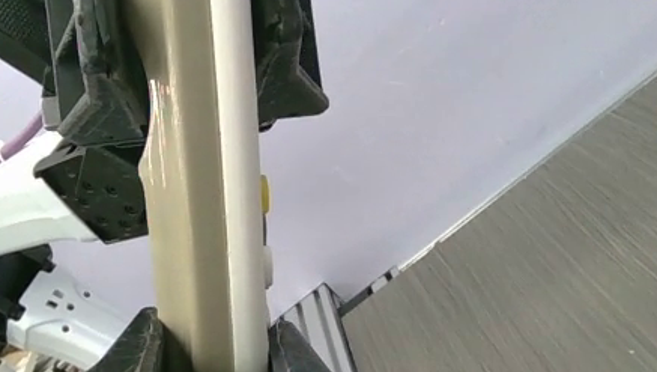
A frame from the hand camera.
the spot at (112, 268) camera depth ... 80 centimetres
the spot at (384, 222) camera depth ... 84 centimetres
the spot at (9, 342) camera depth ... 47 centimetres
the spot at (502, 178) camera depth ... 84 centimetres
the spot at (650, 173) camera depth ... 62 centimetres
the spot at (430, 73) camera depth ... 77 centimetres
